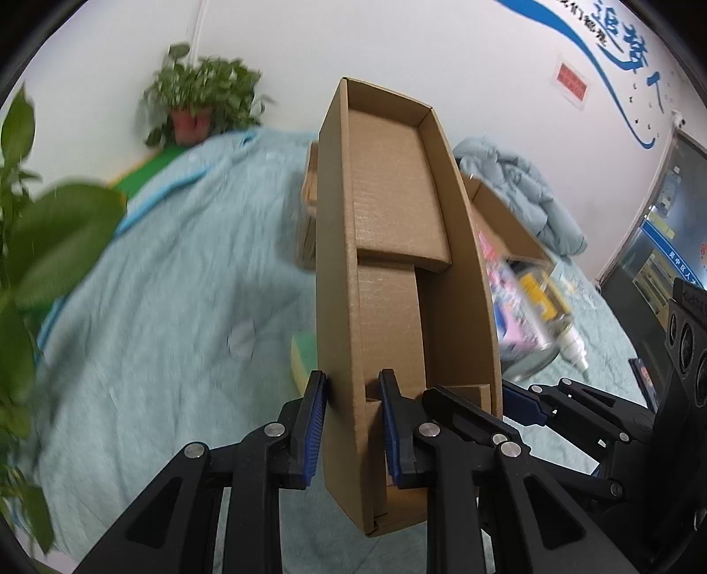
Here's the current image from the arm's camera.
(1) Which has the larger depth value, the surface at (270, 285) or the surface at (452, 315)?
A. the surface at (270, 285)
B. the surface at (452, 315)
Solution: A.
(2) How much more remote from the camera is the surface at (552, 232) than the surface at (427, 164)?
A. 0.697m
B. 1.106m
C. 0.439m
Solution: C.
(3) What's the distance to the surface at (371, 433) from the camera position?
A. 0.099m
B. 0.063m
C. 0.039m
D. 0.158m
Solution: A.
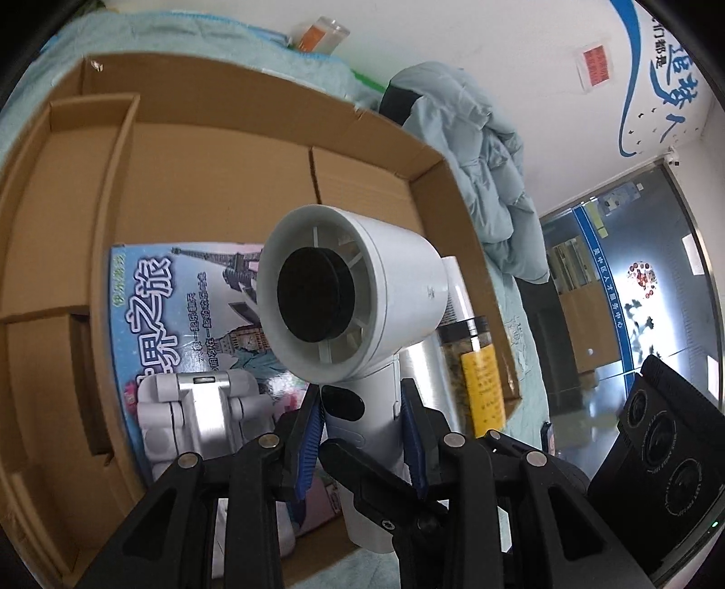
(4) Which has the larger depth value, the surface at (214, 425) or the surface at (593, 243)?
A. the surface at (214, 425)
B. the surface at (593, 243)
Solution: B.
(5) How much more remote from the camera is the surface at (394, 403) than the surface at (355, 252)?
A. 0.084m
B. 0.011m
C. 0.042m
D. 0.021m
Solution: D.
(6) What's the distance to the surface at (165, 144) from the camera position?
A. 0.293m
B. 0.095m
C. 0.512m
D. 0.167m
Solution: D.
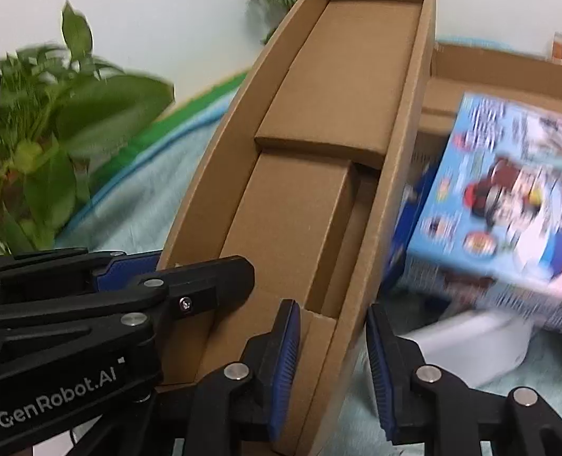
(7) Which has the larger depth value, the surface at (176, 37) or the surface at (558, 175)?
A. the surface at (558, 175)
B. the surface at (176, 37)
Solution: B.
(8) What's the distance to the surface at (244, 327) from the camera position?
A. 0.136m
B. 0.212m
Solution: A.
